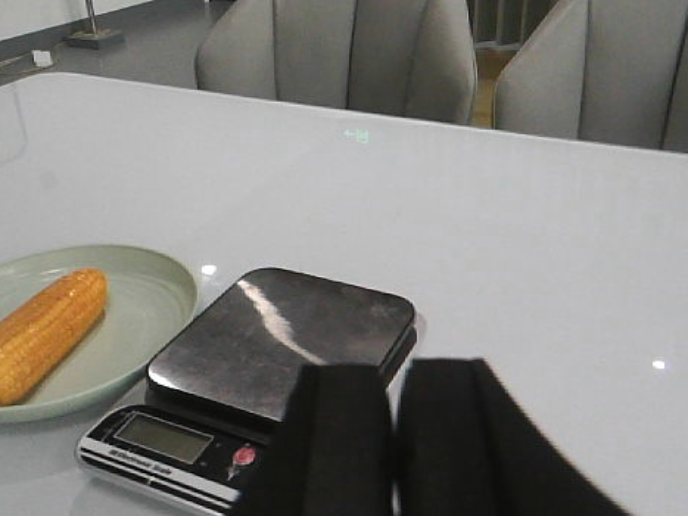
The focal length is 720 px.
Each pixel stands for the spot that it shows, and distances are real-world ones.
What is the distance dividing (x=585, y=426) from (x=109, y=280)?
1.236 feet

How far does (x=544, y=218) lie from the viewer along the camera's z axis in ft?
2.247

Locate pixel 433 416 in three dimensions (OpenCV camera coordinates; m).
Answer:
(0.012, 0.021, 0.098)

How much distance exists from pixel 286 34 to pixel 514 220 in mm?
713

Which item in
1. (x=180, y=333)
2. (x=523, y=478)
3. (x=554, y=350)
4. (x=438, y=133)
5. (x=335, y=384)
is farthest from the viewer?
(x=438, y=133)

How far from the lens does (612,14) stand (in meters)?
1.060

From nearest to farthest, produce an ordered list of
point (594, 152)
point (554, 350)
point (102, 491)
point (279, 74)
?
point (102, 491) → point (554, 350) → point (594, 152) → point (279, 74)

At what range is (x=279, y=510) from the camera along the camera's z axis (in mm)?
79

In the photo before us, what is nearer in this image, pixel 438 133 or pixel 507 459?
pixel 507 459

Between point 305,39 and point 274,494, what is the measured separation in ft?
4.062

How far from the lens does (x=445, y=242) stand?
0.651m

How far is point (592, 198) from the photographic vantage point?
2.370 feet

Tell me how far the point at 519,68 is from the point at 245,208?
54.8 cm

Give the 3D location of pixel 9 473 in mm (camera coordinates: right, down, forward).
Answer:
(-192, 124, 438)

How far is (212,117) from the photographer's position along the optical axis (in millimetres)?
962

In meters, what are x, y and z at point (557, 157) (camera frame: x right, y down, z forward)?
(0.244, -0.115, 0.814)

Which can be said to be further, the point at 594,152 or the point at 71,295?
the point at 594,152

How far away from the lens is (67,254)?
60.5 cm

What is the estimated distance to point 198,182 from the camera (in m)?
0.782

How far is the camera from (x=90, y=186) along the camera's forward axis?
782mm

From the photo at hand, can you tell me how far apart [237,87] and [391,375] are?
88.8 centimetres

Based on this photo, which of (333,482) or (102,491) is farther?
(102,491)
